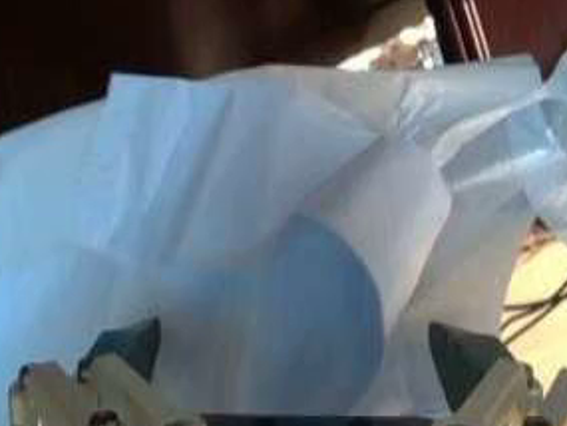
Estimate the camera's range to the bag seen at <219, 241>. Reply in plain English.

Looks like 25.3cm.

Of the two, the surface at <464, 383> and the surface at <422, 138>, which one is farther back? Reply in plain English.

The surface at <422, 138>, it's more distant.

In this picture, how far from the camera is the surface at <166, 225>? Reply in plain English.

Looks like 26.3cm.

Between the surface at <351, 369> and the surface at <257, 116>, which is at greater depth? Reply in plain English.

The surface at <257, 116>, I'd say.

